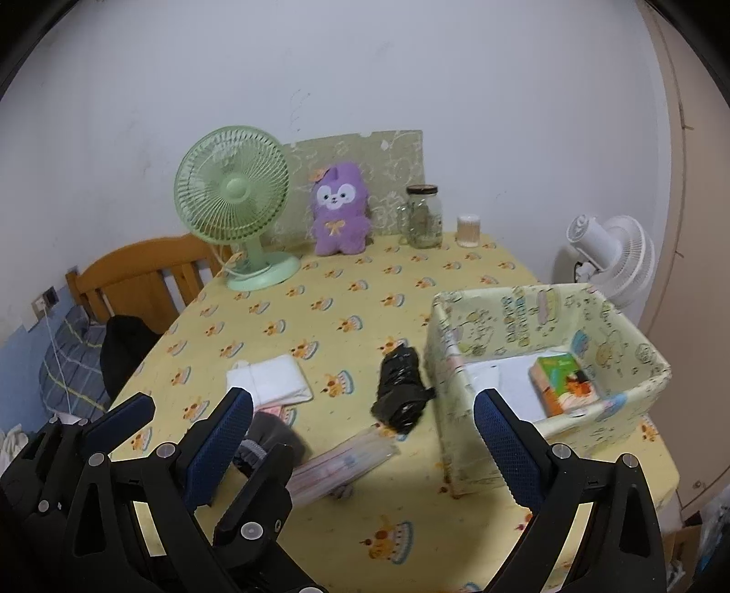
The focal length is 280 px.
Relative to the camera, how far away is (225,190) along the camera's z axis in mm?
392

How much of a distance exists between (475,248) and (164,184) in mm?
885

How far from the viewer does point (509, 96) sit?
0.496 meters

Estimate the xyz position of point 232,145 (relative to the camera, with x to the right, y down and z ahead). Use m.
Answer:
(-0.218, -0.279, 0.371)

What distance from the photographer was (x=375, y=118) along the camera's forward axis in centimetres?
56.5

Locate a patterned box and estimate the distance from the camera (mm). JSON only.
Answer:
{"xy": [516, 315], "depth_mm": 257}

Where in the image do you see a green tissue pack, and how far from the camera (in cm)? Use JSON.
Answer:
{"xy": [564, 383], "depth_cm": 21.1}

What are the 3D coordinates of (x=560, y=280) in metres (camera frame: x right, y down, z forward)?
(0.666, -0.110, 0.777)

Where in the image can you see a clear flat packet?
(342, 463)

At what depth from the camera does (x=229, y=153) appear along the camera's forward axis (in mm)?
376

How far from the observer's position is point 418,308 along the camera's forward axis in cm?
42.2

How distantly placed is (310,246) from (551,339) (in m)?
0.601

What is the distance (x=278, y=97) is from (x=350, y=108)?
18.6cm

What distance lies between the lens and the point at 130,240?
705 mm

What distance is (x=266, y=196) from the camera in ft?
1.475

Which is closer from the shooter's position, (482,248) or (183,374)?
(183,374)

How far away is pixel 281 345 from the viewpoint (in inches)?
15.01

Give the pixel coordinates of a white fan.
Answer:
(612,256)

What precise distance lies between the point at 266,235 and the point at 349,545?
0.740 meters

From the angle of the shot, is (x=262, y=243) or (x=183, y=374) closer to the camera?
(x=183, y=374)

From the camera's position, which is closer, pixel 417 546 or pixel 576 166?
pixel 417 546
